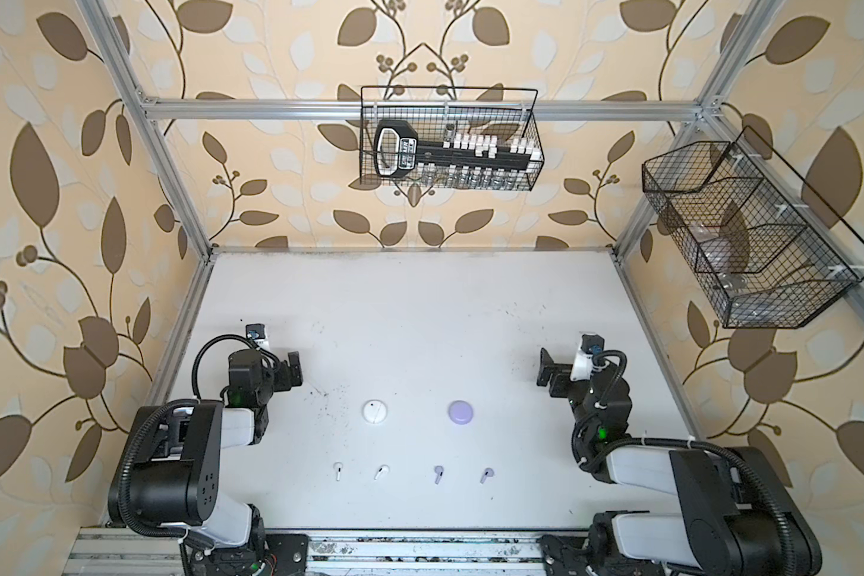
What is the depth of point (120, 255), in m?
0.905
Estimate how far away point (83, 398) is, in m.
0.794
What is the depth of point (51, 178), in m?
0.724
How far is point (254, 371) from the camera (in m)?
0.756
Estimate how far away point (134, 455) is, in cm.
43.2
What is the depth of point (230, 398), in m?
0.743
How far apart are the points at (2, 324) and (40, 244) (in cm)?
14.2
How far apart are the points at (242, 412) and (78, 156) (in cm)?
55.5
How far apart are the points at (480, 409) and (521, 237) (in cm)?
54.4
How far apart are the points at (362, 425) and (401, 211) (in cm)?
56.0
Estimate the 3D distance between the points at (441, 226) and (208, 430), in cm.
87.2
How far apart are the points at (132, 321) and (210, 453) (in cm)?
59.0
